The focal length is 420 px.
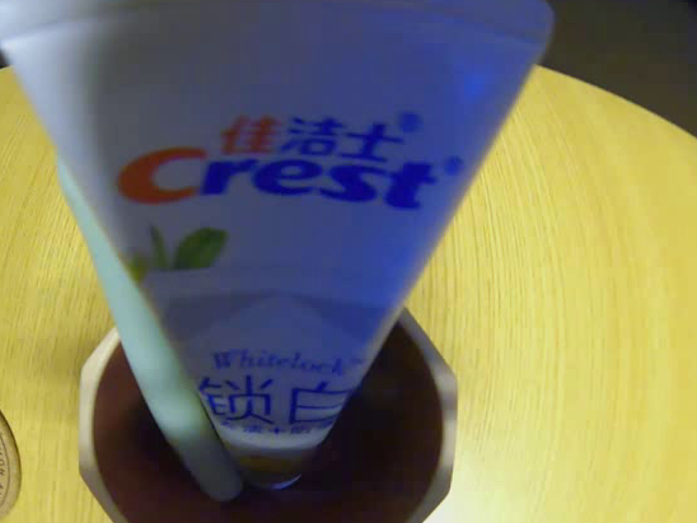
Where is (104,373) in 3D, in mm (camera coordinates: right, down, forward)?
(-52, 26, 73)

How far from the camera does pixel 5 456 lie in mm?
128

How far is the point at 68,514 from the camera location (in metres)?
0.124

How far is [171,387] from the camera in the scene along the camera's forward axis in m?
0.070

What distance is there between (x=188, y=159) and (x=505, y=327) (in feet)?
0.594

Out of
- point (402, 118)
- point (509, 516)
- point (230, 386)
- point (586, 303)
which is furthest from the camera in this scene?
point (586, 303)

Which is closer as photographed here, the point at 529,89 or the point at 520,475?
the point at 520,475

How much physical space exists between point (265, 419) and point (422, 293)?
0.428ft

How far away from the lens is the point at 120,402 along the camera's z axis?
75 mm

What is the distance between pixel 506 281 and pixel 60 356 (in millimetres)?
223

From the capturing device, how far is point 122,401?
0.246 ft

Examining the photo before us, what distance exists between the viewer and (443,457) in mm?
74

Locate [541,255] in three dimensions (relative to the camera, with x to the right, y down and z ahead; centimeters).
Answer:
(10.4, -0.8, 20.3)

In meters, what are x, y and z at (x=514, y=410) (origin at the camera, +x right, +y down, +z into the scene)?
(0.083, 0.074, 0.173)

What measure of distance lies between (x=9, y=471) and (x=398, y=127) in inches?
9.17

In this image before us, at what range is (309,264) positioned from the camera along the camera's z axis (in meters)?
0.046

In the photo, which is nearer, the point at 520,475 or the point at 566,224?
the point at 520,475

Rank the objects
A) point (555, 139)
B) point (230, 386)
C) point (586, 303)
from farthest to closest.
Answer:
point (555, 139), point (586, 303), point (230, 386)

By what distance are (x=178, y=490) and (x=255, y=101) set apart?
3.85 inches

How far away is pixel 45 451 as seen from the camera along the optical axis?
0.135 meters

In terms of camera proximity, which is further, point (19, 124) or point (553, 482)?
point (19, 124)

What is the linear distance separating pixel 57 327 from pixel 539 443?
9.74 inches

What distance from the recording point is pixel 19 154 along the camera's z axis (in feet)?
0.628
